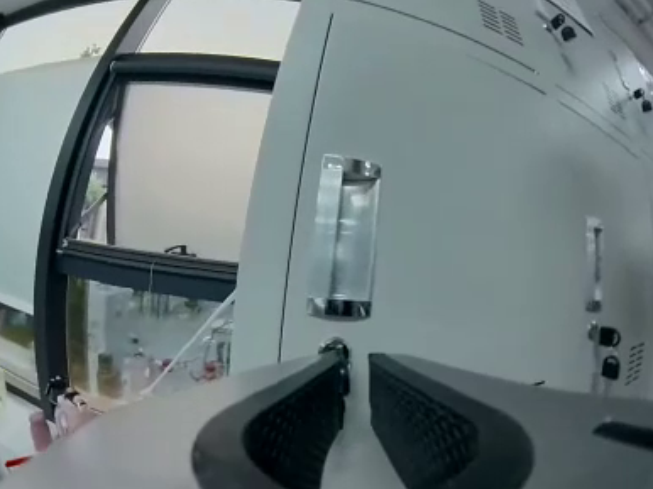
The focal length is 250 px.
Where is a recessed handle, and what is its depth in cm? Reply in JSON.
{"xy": [345, 239], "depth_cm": 16.7}
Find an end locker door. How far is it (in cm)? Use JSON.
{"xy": [477, 195], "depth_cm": 19.9}
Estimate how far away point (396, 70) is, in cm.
20.0
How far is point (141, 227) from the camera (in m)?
0.92
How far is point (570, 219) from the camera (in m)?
0.23
